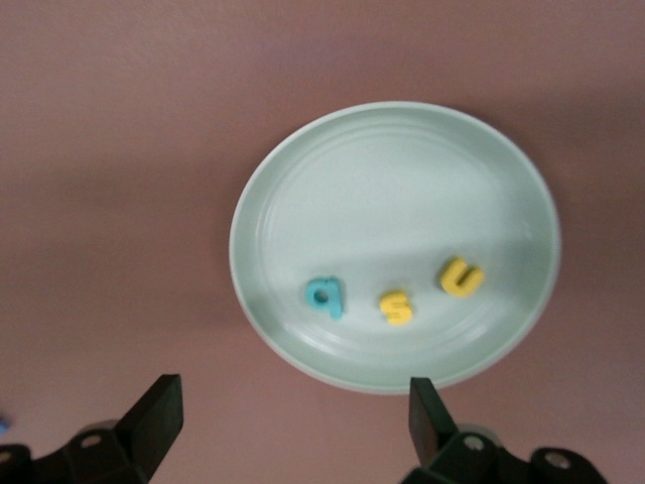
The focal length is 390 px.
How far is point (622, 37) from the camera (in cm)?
19.7
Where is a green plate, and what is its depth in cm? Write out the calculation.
Pixel: (393, 182)
Opposite edges: (229, 248), (559, 248)
Size in pixels = 559 - 229 = 330 px
Actual size ~ 19.9 cm
Distance from the camera = focal length * actual size / size in pixels = 390 * 19.9 / 330 = 23.5 cm
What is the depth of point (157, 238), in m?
0.277
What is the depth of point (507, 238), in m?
0.245
